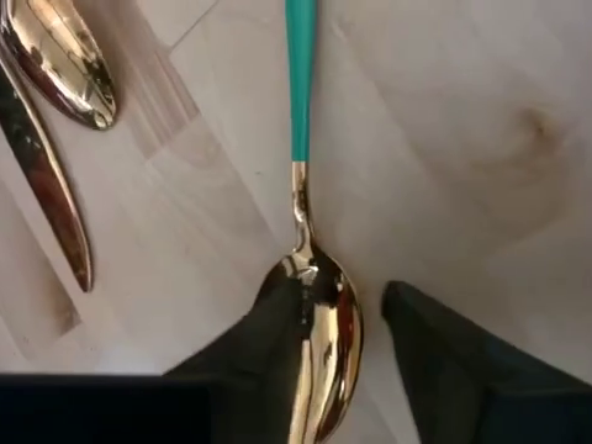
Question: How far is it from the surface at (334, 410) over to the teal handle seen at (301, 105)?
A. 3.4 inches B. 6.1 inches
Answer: A

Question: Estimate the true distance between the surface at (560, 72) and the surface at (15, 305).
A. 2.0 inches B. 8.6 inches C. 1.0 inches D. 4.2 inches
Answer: B

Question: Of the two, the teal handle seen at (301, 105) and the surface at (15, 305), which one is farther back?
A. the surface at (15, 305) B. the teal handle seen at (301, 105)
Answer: A

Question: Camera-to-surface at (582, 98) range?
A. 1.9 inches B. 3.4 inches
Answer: B

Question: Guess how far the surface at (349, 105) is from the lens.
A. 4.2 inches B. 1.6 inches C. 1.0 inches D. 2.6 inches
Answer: A

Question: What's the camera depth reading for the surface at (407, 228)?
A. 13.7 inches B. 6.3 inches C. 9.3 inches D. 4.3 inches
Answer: D

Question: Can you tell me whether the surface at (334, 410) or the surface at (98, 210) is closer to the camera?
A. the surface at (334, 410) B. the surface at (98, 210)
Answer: A

